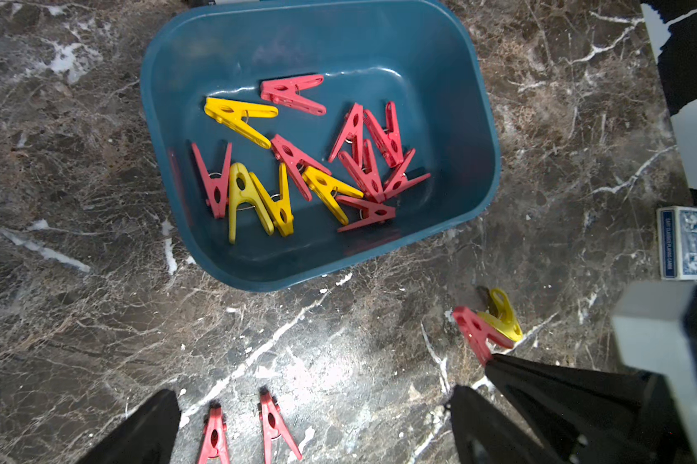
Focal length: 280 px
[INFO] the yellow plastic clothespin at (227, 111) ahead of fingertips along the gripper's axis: 18.1 cm
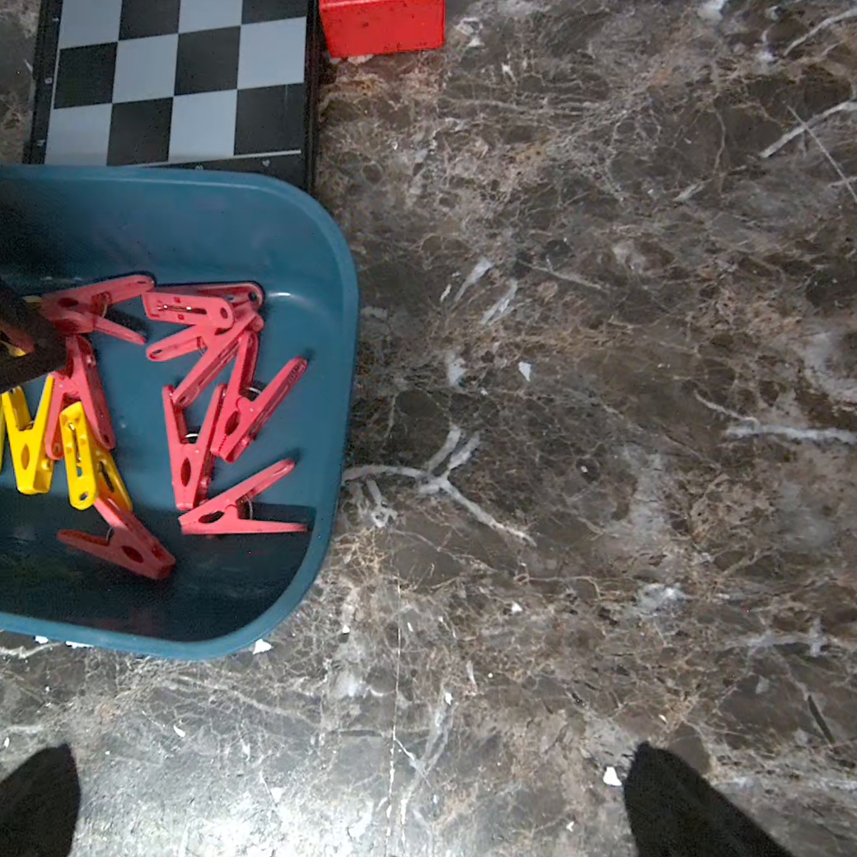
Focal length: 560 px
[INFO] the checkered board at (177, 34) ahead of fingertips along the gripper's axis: 26.2 cm
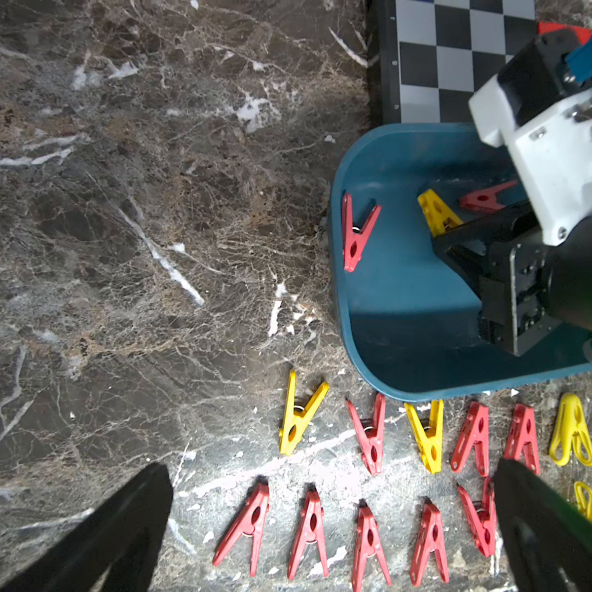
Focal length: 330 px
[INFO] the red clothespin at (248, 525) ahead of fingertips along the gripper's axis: 7.6 cm
